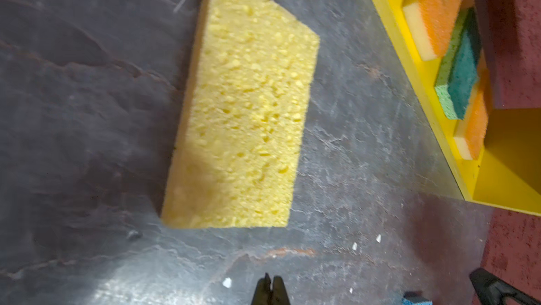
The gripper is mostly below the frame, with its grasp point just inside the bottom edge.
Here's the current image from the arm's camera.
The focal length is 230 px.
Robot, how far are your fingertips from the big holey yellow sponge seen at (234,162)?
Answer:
I'd put it at 2.4 inches.
